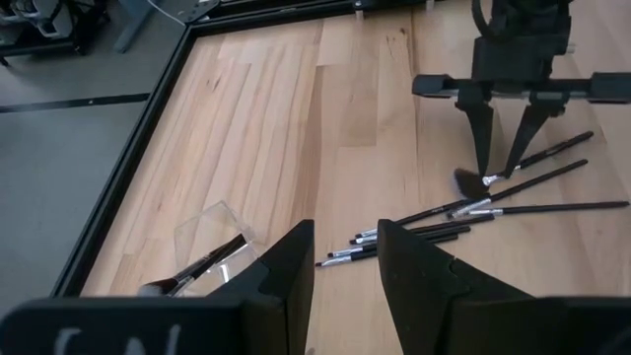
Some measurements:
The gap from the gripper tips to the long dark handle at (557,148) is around 33 cm.
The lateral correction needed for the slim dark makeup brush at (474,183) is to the right.
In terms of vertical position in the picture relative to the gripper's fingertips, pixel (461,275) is further down.
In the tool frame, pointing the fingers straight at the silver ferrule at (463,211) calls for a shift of 13 cm right and 8 cm down.
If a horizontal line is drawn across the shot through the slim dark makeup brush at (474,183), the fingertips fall below it.
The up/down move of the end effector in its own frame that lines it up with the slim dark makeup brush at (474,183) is 6 cm down.
